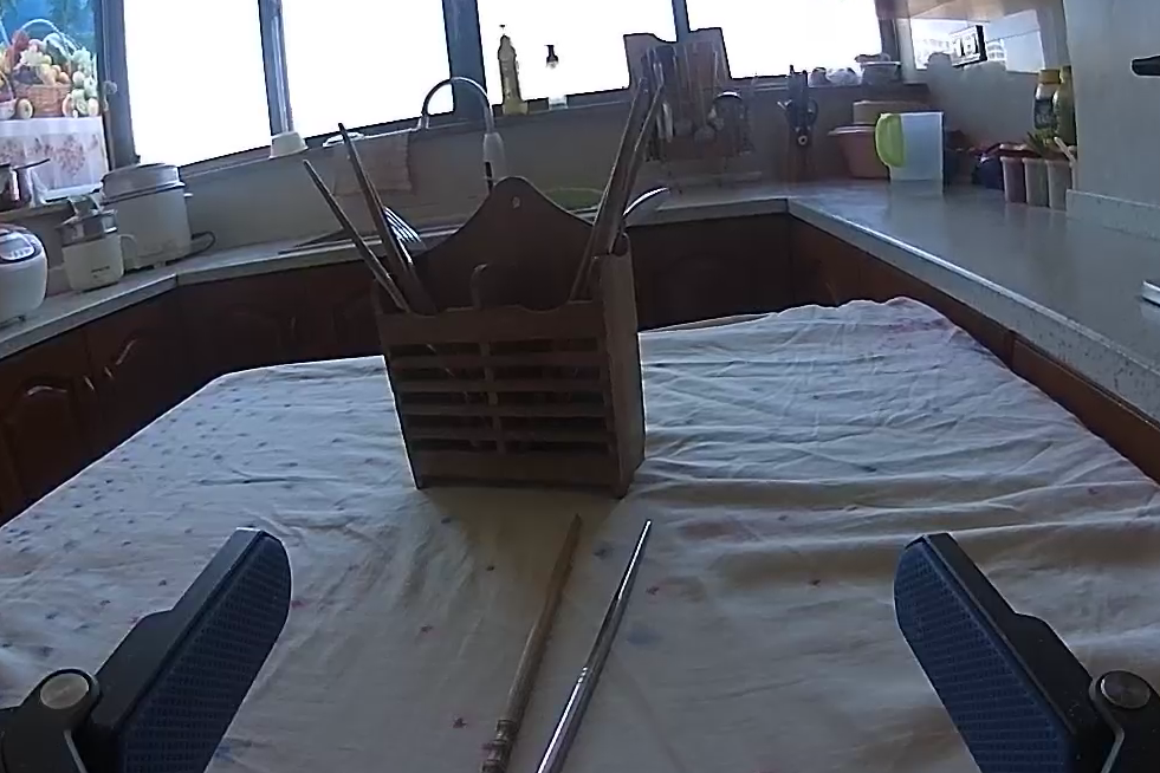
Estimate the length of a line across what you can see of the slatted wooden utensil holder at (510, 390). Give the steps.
Physical size ~ 18.8 cm
Opposite edges: (495, 191), (522, 485)
Apparent size = sqrt((522 - 495)**2 + (485 - 191)**2) = 295 px
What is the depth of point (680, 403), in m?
0.55
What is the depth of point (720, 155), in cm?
179.3
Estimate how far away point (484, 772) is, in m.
0.21
